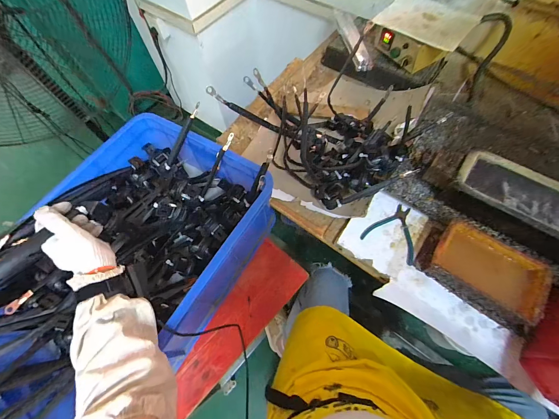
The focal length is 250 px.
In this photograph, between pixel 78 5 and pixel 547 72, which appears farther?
pixel 78 5

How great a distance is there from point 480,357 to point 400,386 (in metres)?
0.175

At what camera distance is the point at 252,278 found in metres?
0.673

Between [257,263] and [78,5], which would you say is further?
[78,5]

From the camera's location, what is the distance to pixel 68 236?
0.386m

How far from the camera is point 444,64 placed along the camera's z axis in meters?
0.896

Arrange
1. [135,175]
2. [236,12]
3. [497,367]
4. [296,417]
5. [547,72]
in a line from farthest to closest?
[236,12] > [547,72] > [135,175] > [497,367] > [296,417]

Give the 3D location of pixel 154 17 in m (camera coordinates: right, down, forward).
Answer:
(-0.573, -0.882, 1.166)

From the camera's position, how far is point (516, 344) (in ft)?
1.698

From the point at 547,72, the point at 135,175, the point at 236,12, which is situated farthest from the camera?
the point at 236,12

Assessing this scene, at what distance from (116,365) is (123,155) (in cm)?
53.8

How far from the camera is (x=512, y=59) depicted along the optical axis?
2.705 feet

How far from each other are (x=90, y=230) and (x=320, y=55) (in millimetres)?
934

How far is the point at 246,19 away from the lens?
1.229 metres

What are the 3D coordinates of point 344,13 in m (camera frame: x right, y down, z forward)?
(0.242, -0.733, 0.953)

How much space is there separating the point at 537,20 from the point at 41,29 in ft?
7.176

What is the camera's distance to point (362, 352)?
0.604m

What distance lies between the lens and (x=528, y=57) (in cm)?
78.4

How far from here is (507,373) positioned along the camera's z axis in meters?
0.491

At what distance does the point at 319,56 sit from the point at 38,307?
3.623 feet

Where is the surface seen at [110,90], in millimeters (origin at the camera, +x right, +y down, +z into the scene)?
(-1108, -782, 1667)

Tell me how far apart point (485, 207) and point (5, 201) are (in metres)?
2.970

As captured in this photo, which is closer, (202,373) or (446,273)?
(446,273)
